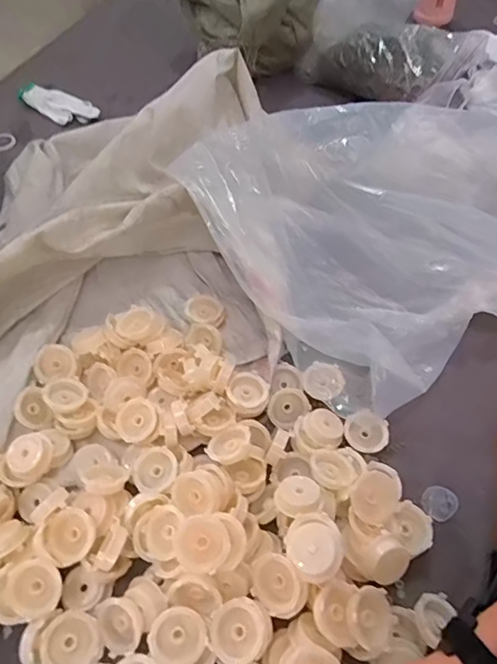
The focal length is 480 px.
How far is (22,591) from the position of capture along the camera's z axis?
0.484 metres

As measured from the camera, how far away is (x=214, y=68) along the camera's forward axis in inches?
30.93

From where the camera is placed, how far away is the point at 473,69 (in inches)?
40.73

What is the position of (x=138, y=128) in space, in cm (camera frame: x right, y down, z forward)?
(-17.9, -33.1, 78.0)

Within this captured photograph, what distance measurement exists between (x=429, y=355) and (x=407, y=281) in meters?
0.108

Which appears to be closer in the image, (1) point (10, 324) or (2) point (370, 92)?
(1) point (10, 324)

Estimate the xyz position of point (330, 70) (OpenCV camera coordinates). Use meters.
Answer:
(0.186, -0.592, 1.088)

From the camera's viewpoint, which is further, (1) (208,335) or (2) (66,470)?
(1) (208,335)

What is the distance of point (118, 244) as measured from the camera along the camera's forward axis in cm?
79.0

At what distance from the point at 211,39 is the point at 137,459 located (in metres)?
0.977

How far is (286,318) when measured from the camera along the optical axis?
2.056ft

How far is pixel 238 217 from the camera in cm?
68.5

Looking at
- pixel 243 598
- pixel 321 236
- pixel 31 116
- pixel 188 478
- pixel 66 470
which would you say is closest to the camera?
pixel 243 598

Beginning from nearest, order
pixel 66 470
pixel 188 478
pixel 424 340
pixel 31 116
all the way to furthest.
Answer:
1. pixel 188 478
2. pixel 66 470
3. pixel 424 340
4. pixel 31 116

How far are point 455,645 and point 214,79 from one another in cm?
80.1

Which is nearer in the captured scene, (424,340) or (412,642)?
(412,642)

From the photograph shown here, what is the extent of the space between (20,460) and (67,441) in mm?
56

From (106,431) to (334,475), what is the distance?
0.931 feet

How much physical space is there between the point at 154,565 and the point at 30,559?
0.126 m

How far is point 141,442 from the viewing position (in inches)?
23.55

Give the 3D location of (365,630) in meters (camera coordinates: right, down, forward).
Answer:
(0.111, 0.284, 0.457)

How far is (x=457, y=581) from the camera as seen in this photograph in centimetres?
53.6

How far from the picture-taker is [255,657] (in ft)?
1.496
